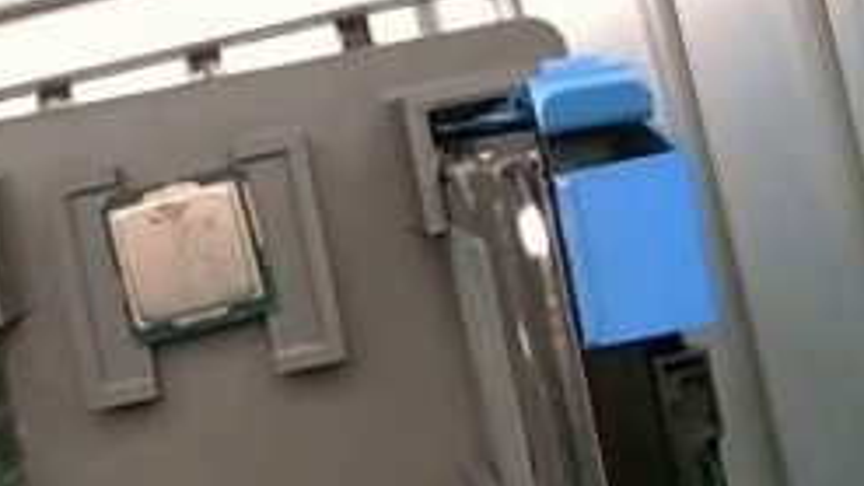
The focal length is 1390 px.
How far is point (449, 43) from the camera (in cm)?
35.7
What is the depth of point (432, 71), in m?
0.355
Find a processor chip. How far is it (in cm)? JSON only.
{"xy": [183, 239], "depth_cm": 34.0}
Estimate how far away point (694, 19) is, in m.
0.366
